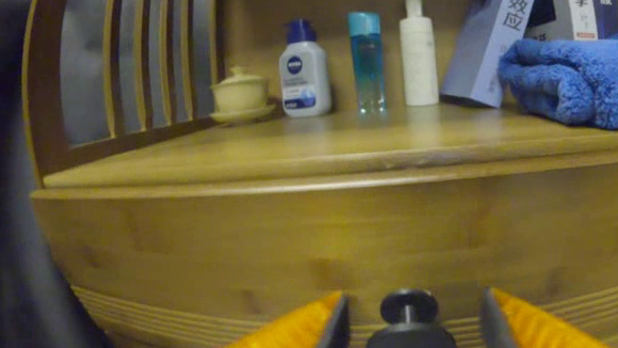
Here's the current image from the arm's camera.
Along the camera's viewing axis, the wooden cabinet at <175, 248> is 17.7 centimetres out.
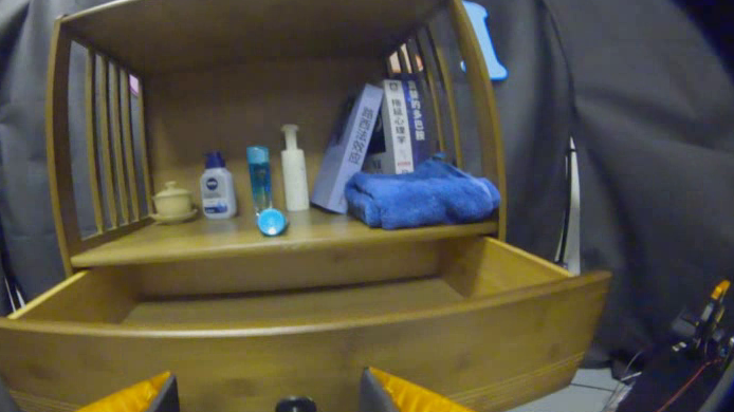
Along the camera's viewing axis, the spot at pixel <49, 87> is 26.5 centimetres out.
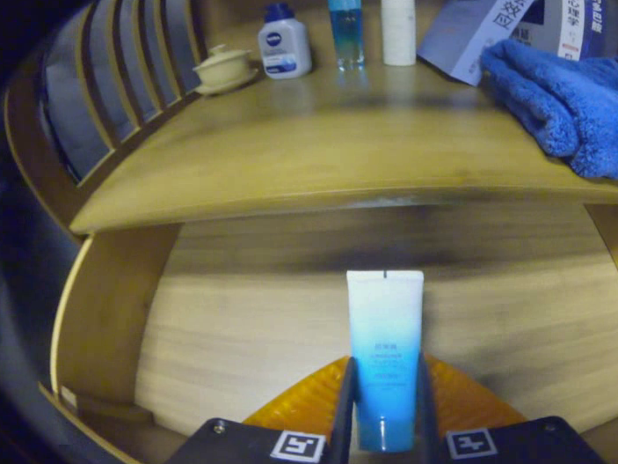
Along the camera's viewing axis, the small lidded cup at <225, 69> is 31.2 centimetres out.
